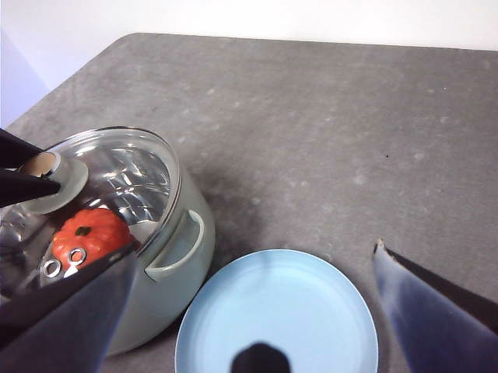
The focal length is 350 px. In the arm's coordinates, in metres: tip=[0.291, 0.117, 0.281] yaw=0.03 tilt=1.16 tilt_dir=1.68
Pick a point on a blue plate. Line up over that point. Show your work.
Blue plate: pixel (296, 311)
Going straight down, the gripper lands: below the picture
Offset right in the picture ≈ 0.004 m
Offset up in the picture ≈ 0.095 m
Picture right, in the arm's axes = (cos(yaw), sin(yaw)) = (cos(0.03), sin(0.03)) = (1.000, 0.030)
Picture up, in the arm's axes = (-sin(yaw), cos(yaw)) = (-0.030, 1.000)
Move = offset right * picture right + offset up * picture up = 0.004 * (1.000, 0.030) + 0.095 * (-0.030, 1.000) = (0.001, 0.095) m
Target = tip + move = (0.291, 0.117) + (0.001, 0.095) = (0.292, 0.212) m
Length of the move = sqrt(0.001^2 + 0.095^2) = 0.095 m
Already lined up (within 0.02 m)? 0.095 >= 0.02, so no
